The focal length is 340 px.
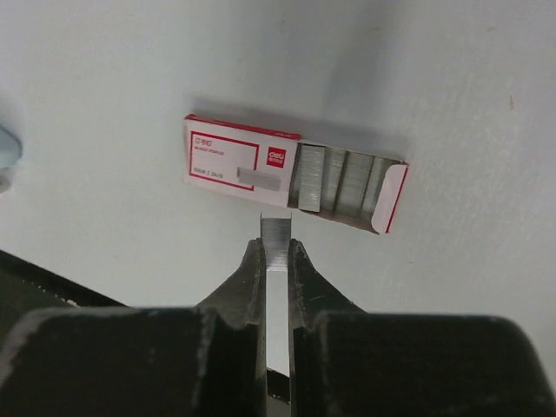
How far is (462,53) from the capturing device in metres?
0.147

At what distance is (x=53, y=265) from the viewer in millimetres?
295

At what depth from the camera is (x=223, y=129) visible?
185 millimetres

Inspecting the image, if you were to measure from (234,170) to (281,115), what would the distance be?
1.56 inches

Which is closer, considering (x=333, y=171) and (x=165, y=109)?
(x=333, y=171)

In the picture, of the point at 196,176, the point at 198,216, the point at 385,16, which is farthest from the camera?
the point at 198,216

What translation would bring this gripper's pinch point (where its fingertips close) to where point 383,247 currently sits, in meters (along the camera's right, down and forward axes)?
(0.058, 0.004, 0.039)

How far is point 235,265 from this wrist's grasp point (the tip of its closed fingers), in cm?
8.5

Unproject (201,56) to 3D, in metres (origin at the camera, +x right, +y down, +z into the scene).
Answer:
(-0.044, -0.085, 0.188)

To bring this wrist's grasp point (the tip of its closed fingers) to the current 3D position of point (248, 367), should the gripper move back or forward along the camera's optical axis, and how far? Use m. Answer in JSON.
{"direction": "back", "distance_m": 0.097}

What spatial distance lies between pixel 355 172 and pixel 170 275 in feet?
0.513

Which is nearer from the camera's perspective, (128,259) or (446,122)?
(446,122)

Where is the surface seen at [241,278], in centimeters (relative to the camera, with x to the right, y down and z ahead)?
(-1.2, 2.0, 9.9)

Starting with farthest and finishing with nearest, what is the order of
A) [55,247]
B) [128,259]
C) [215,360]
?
1. [55,247]
2. [128,259]
3. [215,360]

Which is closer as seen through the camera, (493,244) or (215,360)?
(215,360)

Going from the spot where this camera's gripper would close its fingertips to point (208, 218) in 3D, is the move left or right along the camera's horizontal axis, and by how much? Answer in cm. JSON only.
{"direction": "left", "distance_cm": 4.6}

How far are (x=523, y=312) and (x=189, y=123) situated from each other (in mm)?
205

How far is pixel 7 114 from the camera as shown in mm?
254

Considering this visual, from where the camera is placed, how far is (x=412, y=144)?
0.546ft

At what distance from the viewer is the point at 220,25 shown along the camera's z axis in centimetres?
17.9

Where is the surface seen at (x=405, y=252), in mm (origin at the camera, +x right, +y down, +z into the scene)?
(67, 23, 185)

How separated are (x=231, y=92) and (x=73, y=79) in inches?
4.62

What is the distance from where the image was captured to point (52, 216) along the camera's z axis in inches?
10.77

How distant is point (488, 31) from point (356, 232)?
0.110 m

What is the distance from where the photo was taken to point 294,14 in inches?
6.51

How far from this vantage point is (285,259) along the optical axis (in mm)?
122

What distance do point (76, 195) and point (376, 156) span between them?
0.726 feet
